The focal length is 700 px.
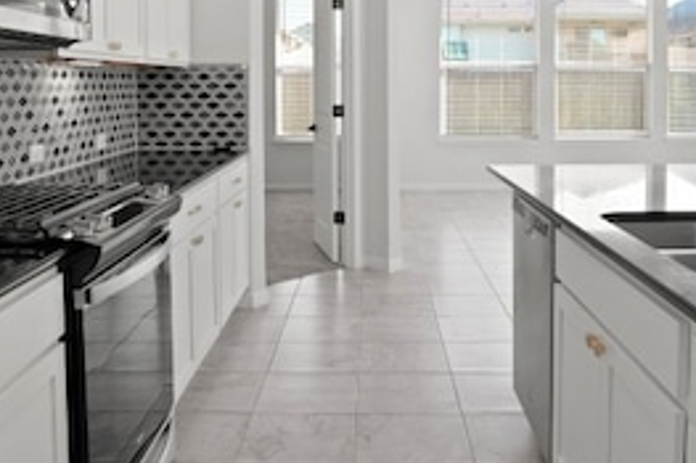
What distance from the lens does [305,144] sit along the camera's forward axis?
8168mm

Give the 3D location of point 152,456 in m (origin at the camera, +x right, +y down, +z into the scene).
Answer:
(-0.59, 0.66, 2.33)

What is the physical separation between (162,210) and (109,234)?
0.43m

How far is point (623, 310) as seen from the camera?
1.60m

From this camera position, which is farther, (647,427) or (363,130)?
(363,130)

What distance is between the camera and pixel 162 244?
7.37 feet

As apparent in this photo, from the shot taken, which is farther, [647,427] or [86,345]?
[86,345]

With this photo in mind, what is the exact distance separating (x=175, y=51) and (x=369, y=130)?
168 centimetres

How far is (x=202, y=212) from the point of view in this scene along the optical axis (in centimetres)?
304

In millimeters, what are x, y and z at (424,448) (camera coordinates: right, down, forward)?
(283, 750, 2707)

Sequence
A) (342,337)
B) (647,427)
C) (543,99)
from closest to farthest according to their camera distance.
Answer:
(647,427)
(342,337)
(543,99)

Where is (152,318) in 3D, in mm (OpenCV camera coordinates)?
(-591, 241, 2238)

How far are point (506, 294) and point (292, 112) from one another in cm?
436

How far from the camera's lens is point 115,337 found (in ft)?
6.43

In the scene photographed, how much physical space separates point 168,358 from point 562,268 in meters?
1.30

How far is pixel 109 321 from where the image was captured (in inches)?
75.5

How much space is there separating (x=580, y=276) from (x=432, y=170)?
656 cm

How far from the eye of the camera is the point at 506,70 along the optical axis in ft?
27.1

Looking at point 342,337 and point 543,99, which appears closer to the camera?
point 342,337

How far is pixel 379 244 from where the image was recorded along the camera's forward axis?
5.01 m

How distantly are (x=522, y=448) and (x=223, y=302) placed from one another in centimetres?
153

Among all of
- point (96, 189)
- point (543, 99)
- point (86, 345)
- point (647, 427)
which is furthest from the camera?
point (543, 99)

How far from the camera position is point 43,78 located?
290 centimetres
